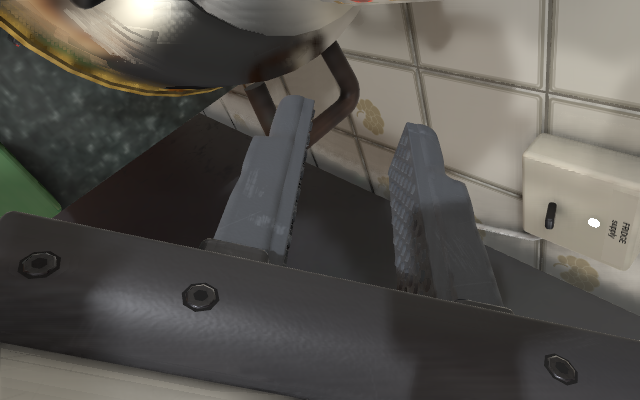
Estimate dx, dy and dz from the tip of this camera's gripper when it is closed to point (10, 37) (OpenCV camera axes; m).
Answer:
(-0.290, -0.125, 0.261)

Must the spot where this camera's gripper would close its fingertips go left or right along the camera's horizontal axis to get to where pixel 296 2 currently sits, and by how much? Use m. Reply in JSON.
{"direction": "left", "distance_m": 0.021}

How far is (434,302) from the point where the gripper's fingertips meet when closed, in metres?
0.090

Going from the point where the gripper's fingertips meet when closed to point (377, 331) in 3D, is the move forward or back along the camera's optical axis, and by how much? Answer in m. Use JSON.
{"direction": "back", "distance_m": 0.089}

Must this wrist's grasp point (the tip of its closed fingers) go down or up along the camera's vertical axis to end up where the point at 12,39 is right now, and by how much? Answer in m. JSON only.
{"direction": "up", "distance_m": 0.122}

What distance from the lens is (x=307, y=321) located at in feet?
0.199

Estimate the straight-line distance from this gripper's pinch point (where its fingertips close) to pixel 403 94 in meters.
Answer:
0.456

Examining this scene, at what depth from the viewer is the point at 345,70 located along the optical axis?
1.011 ft

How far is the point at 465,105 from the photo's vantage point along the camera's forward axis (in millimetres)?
518

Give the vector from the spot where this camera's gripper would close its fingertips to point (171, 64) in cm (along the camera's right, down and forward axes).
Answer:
(-7.8, -4.0, 5.6)

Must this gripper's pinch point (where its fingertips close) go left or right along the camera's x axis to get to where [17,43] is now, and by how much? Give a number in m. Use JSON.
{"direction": "left", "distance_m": 0.281}

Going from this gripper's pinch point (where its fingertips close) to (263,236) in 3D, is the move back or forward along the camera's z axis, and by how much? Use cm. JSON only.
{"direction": "back", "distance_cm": 6.2}

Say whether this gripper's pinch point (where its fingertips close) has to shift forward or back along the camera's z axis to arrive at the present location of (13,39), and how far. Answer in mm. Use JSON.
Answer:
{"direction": "forward", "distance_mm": 255}

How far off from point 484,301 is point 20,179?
1.649 feet

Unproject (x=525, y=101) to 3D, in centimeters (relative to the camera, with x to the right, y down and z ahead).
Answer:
(20.5, -9.8, 45.5)

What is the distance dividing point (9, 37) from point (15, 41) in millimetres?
15

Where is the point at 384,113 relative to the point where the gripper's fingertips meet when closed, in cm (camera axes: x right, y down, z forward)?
(7.9, -10.0, 48.8)

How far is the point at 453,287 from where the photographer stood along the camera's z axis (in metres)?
0.090

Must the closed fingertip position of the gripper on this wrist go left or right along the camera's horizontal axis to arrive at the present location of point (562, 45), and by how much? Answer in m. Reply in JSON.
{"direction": "right", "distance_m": 0.196}
